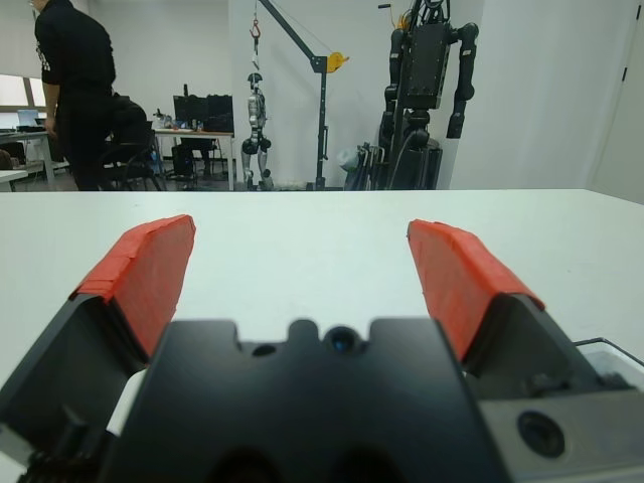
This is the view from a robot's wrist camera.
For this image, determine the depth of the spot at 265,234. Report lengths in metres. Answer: 0.450
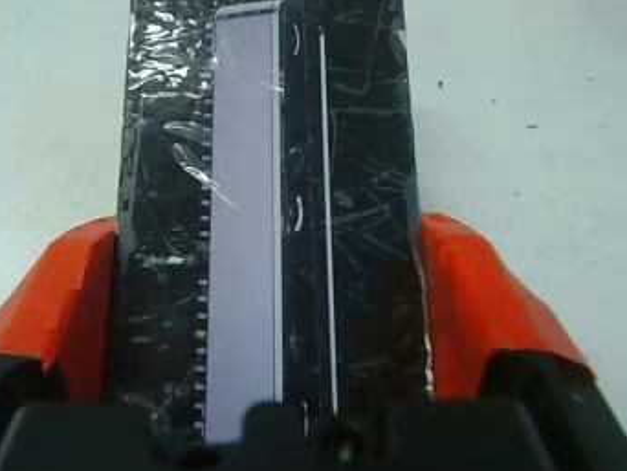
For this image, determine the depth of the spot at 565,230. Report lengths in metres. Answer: 0.163
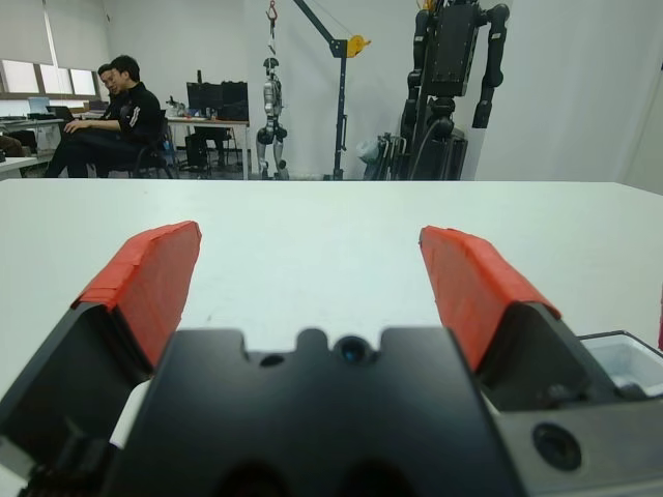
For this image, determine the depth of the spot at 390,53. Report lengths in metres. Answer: 2.340
